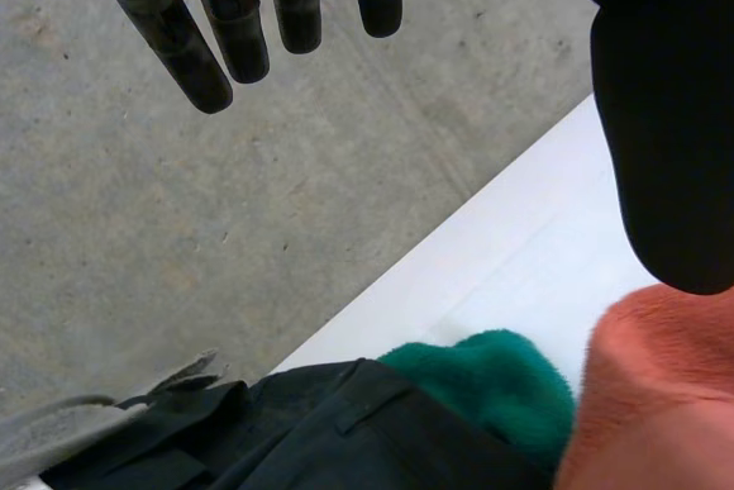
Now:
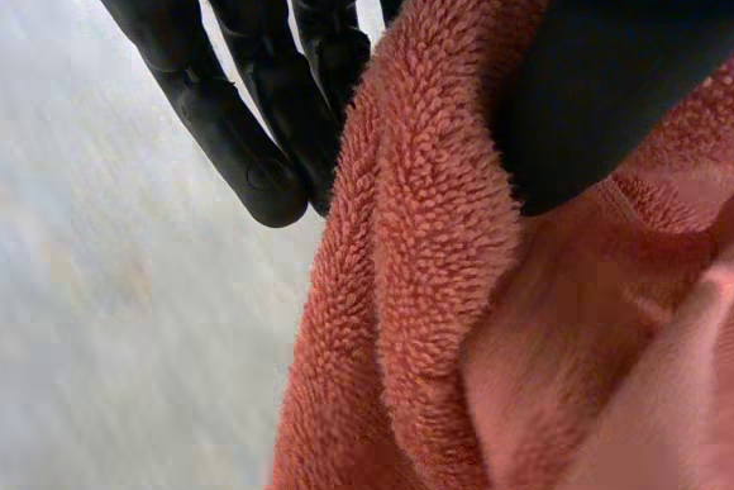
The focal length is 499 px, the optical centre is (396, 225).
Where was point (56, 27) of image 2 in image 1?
out of view
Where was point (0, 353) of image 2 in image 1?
out of view
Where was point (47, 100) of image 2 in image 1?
out of view
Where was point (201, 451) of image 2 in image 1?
[155, 198]
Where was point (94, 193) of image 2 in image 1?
out of view
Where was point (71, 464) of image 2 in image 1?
[31, 218]
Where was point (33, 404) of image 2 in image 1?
out of view
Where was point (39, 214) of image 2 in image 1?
out of view
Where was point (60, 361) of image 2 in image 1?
out of view
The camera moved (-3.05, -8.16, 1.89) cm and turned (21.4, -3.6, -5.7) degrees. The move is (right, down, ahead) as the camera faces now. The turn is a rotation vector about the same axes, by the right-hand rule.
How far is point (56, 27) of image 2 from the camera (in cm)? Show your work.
Same point in image 1: out of view, so can't triangulate
Estimated depth ≈ 50.9 cm
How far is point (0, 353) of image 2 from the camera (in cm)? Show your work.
Same point in image 1: out of view, so can't triangulate
Estimated depth ≈ 45.2 cm
